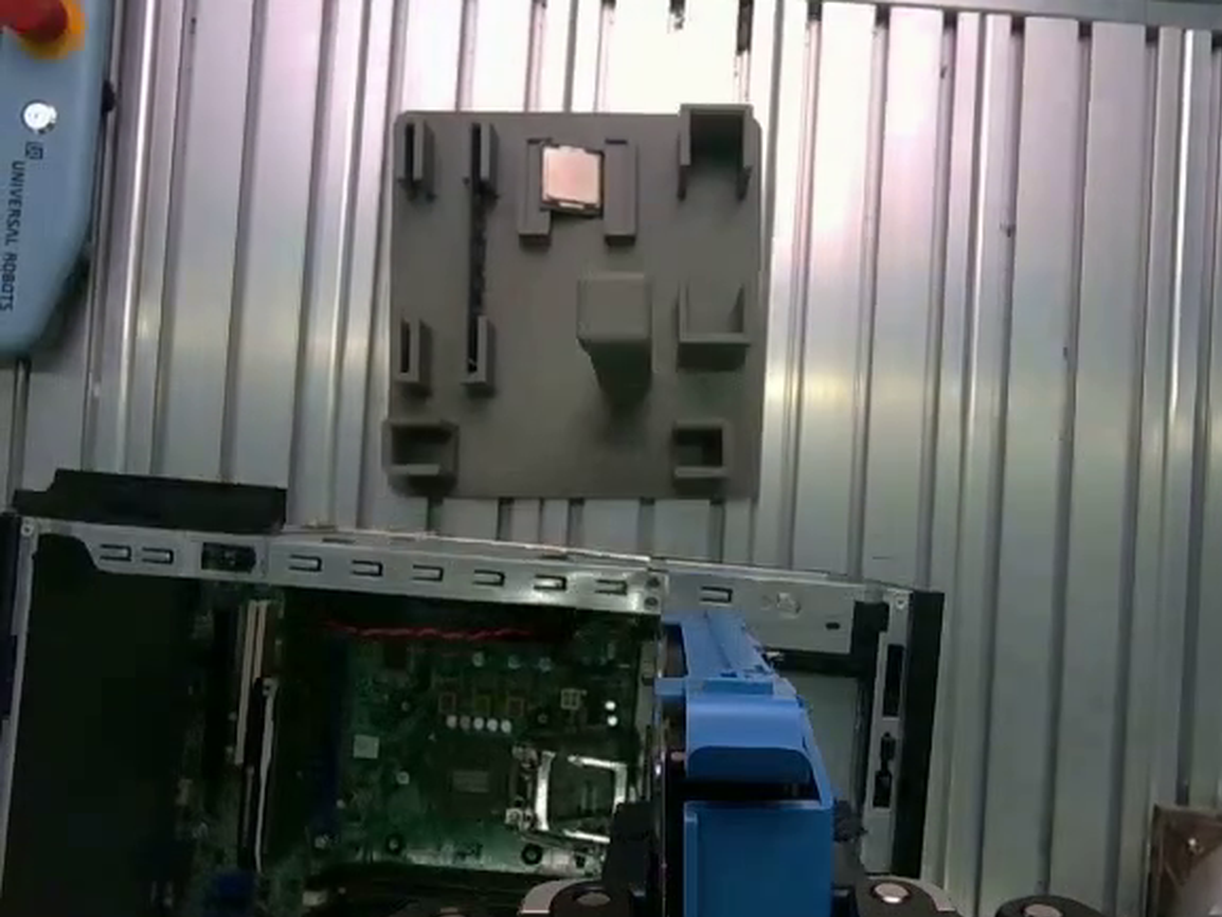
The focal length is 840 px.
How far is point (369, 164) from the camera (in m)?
0.481
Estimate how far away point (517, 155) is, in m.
0.471
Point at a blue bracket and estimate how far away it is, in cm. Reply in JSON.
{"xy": [759, 795], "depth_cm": 11.8}
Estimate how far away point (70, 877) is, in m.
0.353
